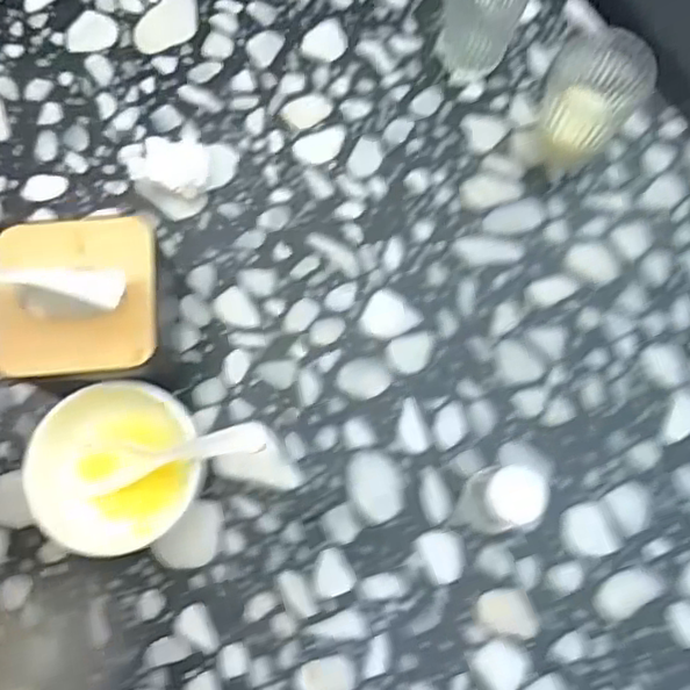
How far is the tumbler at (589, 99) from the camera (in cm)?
53.3
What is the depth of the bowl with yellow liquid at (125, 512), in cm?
48.9
